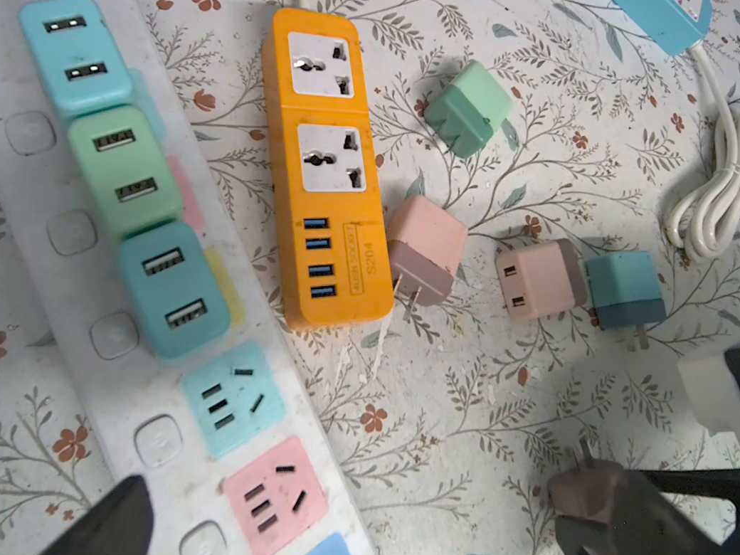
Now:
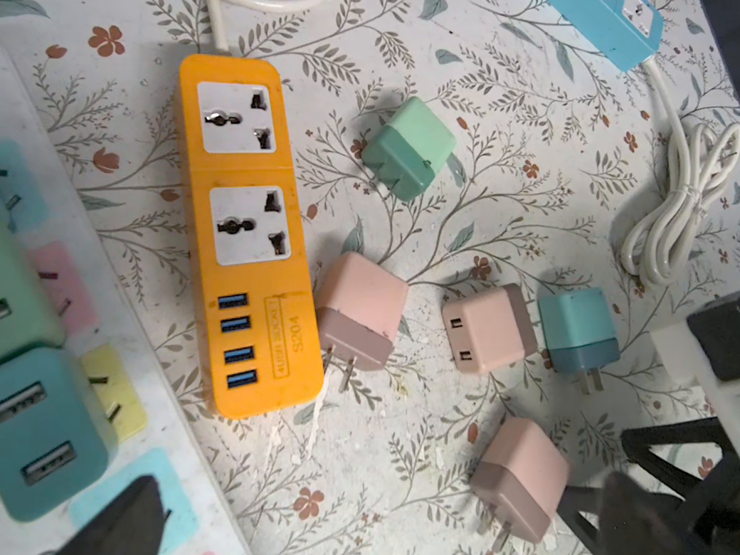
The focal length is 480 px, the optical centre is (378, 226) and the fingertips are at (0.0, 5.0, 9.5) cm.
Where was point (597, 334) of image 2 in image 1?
[645, 293]
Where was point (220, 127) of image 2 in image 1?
[306, 72]
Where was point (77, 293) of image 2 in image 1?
[189, 201]
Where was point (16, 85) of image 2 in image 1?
[140, 23]
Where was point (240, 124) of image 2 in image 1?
[324, 71]
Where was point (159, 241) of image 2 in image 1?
[248, 174]
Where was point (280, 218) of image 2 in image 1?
[357, 156]
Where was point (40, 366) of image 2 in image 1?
[178, 235]
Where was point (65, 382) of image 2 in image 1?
[197, 251]
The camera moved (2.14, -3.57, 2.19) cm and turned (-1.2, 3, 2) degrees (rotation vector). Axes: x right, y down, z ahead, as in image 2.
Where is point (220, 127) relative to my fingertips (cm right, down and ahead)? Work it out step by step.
In image 1: (306, 72)
Lens distortion: small, but non-square pixels can throw off triangulation
Depth by eye ≈ 22.6 cm
Right of the camera ≈ -7.4 cm
Down from the camera ≈ -4.4 cm
Offset = (right, down, depth) - fingertips = (-7.4, -4.4, 22.6) - (0.0, 5.0, 9.5) = (-7.4, -9.4, 13.1) cm
If I closed now, would that point be between the fingertips? no
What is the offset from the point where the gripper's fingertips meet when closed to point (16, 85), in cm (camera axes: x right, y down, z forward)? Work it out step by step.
In image 1: (140, 23)
Lens distortion: small
Without the rotation = (140, 23) rotated by (1.2, -3, -2) degrees = (98, 14)
Parallax in x = 98 - 16 = 82 px
Pixels from centre = 98 - 378 = -280 px
Depth = (focal length * move right - pixels from centre * move ahead) / parallax = (480 * 2.14 - (-280) * 2.19) / 82 = (1027.2 - (-613.2)) / 82 = 1640.4 / 82 = 20.0 cm
Right of the camera ≈ -15.1 cm
Down from the camera ≈ -5.5 cm
Offset = (right, down, depth) - fingertips = (-15.1, -5.5, 20.0) - (0.0, 5.0, 9.5) = (-15.1, -10.5, 10.5) cm
If I closed now, would that point be between the fingertips? no
